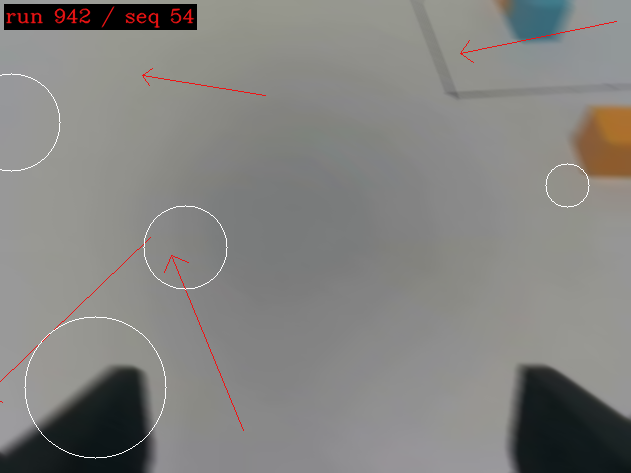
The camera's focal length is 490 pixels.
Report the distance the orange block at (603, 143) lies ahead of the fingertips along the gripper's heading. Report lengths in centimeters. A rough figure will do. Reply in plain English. 30 cm forward.
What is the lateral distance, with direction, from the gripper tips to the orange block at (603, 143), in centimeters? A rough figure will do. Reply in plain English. Should be 23 cm to the right.
